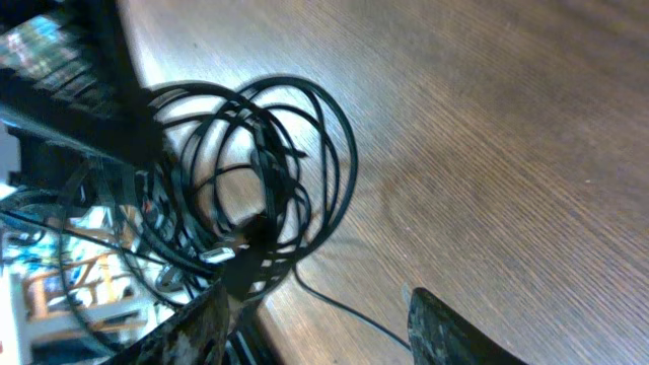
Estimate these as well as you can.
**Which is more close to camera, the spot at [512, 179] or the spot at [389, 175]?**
spot at [512, 179]

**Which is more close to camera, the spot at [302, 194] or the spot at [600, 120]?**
spot at [600, 120]

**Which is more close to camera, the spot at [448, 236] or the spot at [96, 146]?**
spot at [96, 146]

